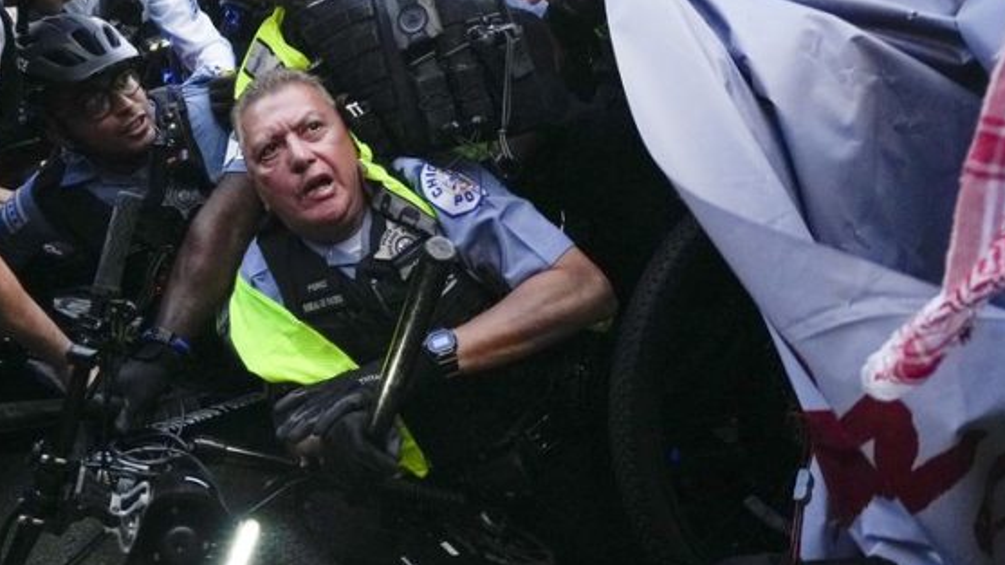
Tell me if the officer on the ground @ [367, 269] is wider than 0.2 metres. True or false?
True.
